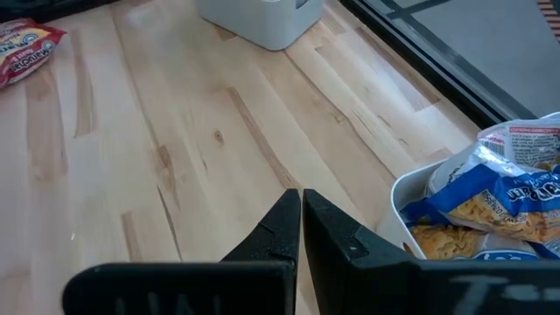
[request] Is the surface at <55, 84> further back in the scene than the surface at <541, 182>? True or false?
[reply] True.
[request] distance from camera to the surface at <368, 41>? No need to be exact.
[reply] 42 centimetres.
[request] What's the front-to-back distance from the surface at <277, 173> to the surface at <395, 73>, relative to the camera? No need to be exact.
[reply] 7 centimetres.
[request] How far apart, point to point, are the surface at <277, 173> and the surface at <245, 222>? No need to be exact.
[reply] 6 centimetres.
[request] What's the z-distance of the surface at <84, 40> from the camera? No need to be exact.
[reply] 45 centimetres.
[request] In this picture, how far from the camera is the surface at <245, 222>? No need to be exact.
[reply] 29 centimetres.
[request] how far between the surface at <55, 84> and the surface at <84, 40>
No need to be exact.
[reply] 10 centimetres.
